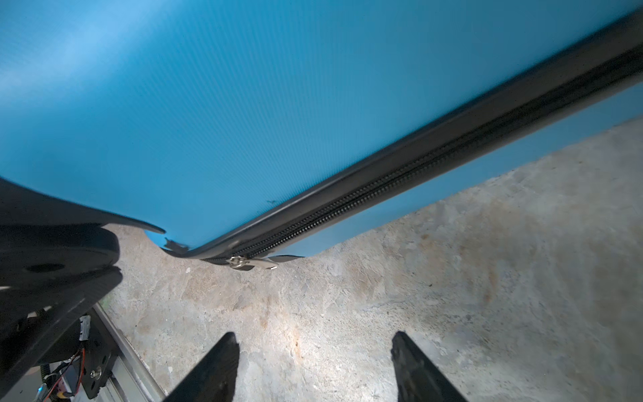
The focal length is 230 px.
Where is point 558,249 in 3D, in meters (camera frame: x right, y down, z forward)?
(0.165, 0.020, 0.149)

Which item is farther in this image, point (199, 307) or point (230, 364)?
point (199, 307)

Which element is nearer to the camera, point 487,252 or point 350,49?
point 350,49

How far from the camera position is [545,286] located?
0.15 metres

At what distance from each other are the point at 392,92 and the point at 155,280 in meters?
0.39

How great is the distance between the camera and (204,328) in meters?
0.27

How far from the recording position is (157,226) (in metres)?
0.10

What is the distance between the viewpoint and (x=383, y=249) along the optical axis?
0.20m

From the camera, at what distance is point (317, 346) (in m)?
0.20

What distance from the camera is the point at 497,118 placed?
0.261ft

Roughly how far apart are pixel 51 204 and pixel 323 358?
20.0 centimetres

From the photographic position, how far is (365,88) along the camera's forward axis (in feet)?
0.20

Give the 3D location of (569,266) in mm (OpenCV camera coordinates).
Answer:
(167, 30, 145)

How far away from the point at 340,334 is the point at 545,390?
13.2cm

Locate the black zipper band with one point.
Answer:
[417,166]

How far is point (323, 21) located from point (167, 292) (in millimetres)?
358

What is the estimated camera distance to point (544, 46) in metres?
0.06

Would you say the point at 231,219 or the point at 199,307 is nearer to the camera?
the point at 231,219
